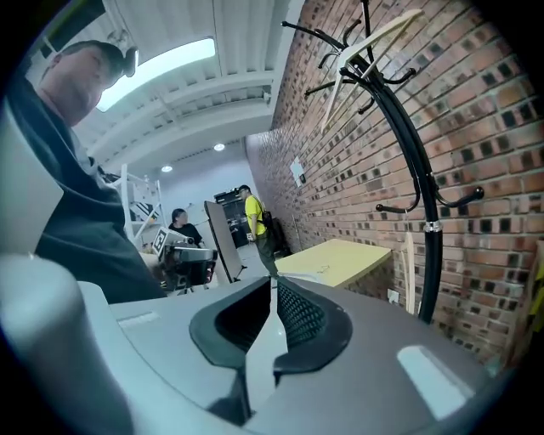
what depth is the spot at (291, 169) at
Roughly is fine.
1.6 meters
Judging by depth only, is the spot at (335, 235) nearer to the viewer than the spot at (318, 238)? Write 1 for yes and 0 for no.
1
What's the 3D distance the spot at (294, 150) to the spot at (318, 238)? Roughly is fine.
1.1 meters
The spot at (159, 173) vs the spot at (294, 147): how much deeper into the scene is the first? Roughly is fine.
3.5 meters
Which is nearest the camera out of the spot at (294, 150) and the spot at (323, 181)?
the spot at (323, 181)
